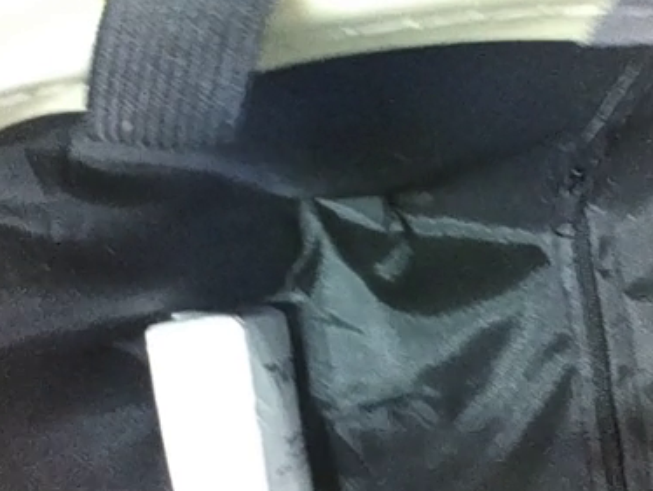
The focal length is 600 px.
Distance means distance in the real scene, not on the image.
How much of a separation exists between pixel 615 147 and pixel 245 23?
0.116 meters

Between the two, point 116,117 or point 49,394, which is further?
point 49,394

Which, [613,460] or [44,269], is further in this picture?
[613,460]

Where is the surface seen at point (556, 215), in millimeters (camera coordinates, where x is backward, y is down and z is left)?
(-157, -8, -63)

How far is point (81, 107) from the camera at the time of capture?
88 millimetres

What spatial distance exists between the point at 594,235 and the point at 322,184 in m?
0.077

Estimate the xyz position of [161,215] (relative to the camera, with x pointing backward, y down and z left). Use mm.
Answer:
(-137, -7, 39)

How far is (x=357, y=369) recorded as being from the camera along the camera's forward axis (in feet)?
0.527

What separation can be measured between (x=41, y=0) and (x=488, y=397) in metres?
0.141

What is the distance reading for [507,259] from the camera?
0.160 m

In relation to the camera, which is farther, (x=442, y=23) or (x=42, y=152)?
(x=42, y=152)

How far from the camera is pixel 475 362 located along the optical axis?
0.158 m

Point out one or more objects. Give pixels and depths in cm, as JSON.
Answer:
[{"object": "pale bar", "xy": [233, 483], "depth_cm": 13.3}]

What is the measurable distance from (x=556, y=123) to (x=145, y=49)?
0.094 metres

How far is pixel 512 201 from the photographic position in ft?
0.512

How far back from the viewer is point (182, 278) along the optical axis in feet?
0.494

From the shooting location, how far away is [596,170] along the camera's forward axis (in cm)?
15.1

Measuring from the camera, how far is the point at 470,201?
0.516 feet
